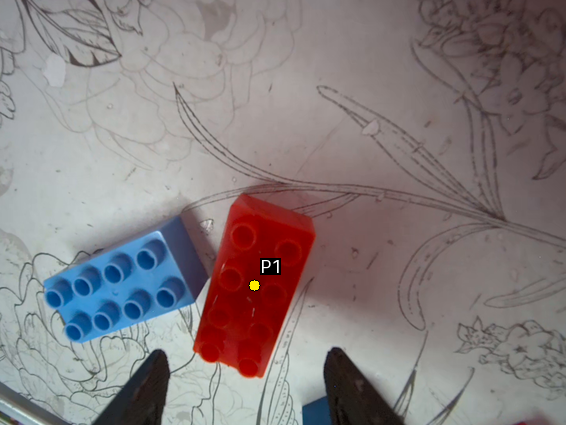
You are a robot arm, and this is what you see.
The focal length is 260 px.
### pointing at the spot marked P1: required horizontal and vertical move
It needs 0.002 meters to the right and 0.021 meters up.

